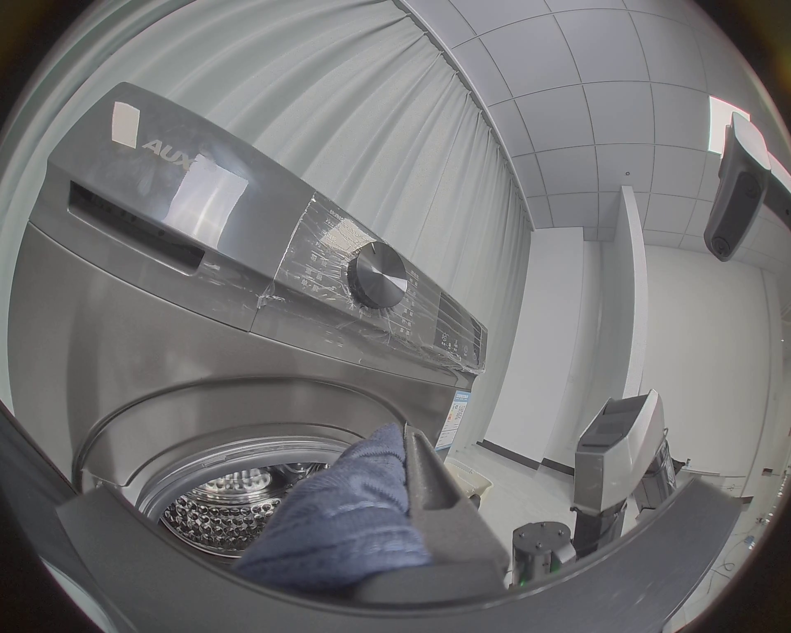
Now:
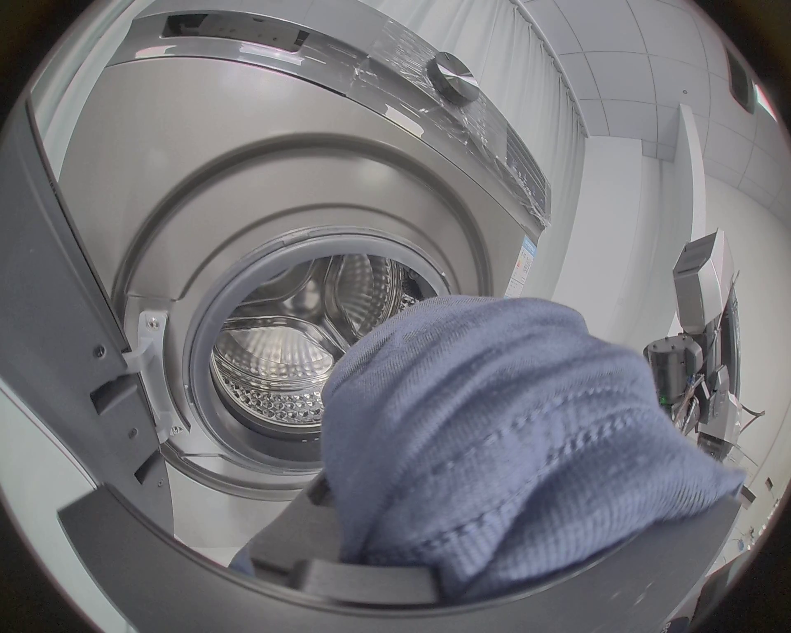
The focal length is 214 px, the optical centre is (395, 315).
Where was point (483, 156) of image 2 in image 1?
[407, 348]
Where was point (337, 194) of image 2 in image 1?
[251, 418]
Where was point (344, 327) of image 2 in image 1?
hidden
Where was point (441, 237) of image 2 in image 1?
[361, 427]
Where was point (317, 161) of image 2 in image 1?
[228, 393]
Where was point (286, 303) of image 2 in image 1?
hidden
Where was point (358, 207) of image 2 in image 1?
[272, 425]
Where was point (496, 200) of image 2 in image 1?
[421, 379]
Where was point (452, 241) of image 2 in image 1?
[373, 427]
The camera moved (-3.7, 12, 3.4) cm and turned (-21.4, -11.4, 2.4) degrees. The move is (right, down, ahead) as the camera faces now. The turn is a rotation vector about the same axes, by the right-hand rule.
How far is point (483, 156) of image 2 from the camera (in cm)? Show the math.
In image 1: (407, 348)
Lens distortion: too large to triangulate
Depth by eye ≈ 18.8 cm
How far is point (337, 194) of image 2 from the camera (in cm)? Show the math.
In image 1: (251, 418)
Lens distortion: too large to triangulate
Depth by eye ≈ 15.0 cm
